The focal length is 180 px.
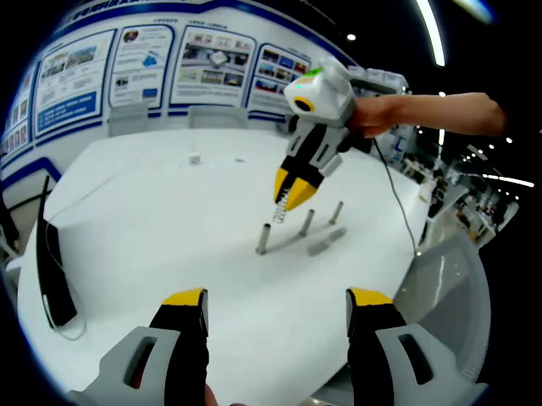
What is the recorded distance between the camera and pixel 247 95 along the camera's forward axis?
2.04 m

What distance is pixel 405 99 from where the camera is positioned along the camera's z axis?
6.87 inches

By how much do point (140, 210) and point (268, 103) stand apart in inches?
98.75

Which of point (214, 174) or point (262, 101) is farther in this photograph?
point (262, 101)

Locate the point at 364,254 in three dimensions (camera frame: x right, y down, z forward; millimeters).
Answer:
(193, 100, 338)

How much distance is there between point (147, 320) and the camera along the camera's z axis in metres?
0.14

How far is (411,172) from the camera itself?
4324mm

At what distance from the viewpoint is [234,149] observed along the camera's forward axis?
28.13 inches

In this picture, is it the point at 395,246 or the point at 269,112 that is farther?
the point at 269,112

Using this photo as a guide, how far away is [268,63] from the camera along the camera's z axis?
6.092 ft

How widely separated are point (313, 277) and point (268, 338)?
127 mm

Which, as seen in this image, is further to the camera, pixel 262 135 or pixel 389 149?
pixel 389 149

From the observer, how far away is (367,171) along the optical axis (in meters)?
1.00

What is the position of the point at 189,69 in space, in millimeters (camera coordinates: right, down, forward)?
(-951, -1548, 1412)

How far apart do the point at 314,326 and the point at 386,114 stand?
308 mm

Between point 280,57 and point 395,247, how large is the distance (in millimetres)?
2680

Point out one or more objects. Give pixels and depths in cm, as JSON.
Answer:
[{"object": "spring", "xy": [279, 209], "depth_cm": 24.6}]

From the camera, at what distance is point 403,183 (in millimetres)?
1109
